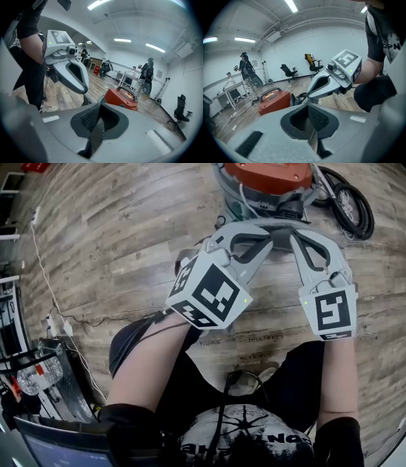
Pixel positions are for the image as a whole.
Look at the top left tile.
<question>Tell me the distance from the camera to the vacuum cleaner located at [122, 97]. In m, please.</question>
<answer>around 0.23 metres</answer>
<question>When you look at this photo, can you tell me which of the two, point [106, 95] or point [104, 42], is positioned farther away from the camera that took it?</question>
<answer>point [104, 42]</answer>
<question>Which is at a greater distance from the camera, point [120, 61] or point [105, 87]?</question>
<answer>point [120, 61]</answer>
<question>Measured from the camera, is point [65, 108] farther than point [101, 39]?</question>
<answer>nope</answer>
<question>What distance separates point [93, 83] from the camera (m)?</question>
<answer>around 1.49 metres</answer>
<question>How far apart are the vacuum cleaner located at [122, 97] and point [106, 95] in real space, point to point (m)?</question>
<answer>around 0.09 metres</answer>
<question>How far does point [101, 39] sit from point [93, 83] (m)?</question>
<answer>around 4.09 metres</answer>
